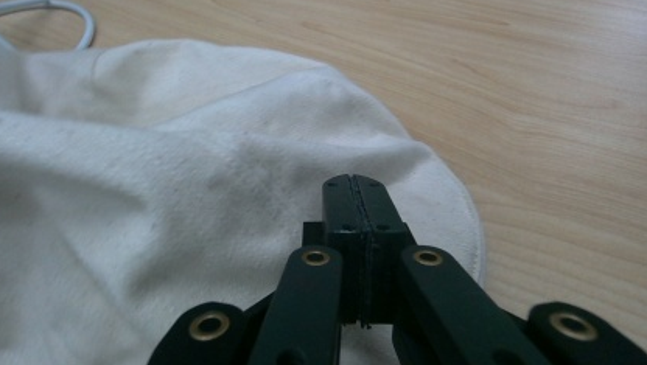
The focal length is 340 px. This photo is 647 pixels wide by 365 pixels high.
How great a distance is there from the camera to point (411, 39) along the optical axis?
241 mm

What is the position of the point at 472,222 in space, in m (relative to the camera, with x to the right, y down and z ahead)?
(0.066, 0.018, 0.149)

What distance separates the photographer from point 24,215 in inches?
4.85

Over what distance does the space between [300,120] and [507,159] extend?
0.111 metres

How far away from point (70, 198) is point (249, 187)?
63 millimetres

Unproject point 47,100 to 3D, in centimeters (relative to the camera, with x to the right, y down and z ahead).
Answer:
(-17.1, -5.1, 20.6)

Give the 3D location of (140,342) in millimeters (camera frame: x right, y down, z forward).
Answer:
(-59, 51, 107)

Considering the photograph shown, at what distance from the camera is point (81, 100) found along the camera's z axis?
0.205 metres

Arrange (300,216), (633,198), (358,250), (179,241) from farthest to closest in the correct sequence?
(633,198) > (300,216) > (179,241) > (358,250)

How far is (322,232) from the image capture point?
0.309 ft

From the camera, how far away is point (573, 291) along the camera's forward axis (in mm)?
140

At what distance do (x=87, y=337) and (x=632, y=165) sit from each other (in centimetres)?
25.0

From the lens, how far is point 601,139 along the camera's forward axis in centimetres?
18.4

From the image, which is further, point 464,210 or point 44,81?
point 44,81

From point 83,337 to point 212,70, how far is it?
0.506 ft

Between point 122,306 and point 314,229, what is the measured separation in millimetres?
67

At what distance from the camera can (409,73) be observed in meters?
0.220

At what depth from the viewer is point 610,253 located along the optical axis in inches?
5.84

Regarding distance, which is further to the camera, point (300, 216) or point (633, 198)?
point (633, 198)

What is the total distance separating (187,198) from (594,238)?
0.174 m

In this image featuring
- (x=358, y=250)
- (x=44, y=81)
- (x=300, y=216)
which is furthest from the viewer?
(x=44, y=81)

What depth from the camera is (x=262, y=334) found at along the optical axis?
2.05 inches
